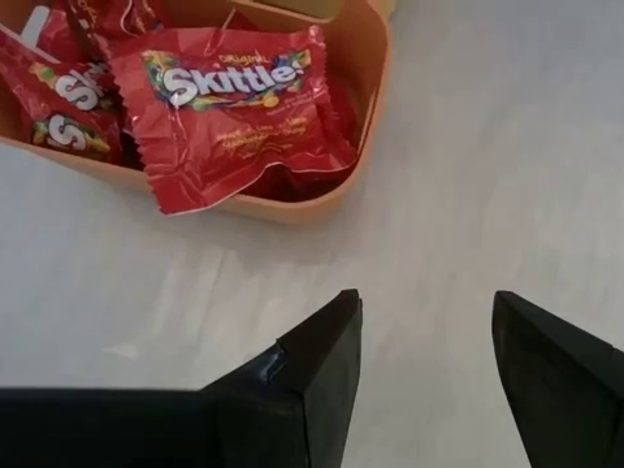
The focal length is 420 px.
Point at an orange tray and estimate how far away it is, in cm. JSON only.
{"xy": [355, 30], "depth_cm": 19.3}
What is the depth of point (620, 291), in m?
0.226
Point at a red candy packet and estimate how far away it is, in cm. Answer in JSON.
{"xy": [225, 89], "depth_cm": 15.5}
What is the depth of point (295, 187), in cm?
17.1
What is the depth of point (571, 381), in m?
0.067
